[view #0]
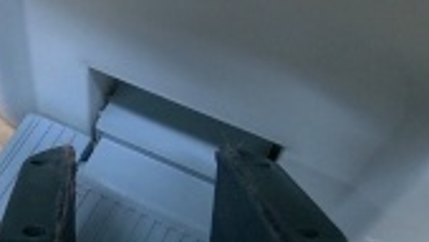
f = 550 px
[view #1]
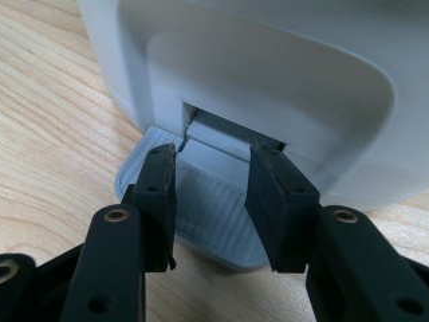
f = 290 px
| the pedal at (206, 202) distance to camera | 4 in |
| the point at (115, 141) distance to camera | 5 in |
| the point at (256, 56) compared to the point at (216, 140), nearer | The point at (256, 56) |
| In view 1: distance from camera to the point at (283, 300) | 4 in |
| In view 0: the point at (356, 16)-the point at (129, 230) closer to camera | The point at (356, 16) |
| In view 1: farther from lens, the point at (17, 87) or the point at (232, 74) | The point at (17, 87) |
